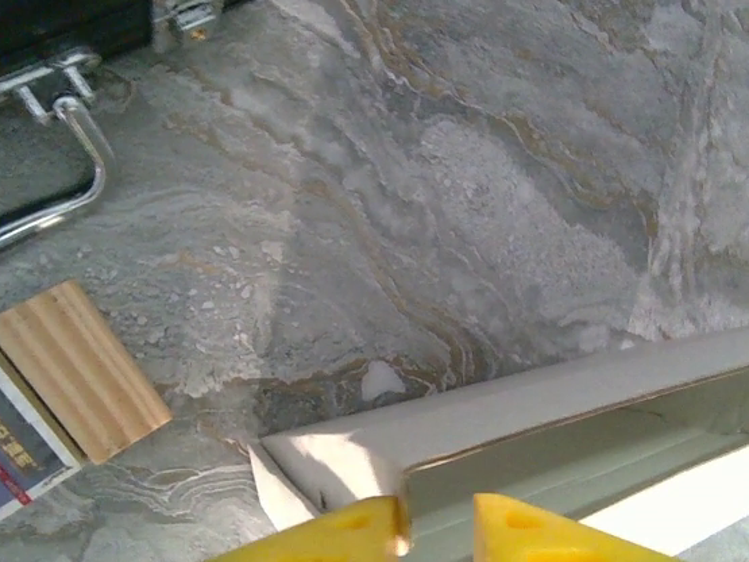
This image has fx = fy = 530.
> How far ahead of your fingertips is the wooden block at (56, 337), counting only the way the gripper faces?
approximately 88 millimeters
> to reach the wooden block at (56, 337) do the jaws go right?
no
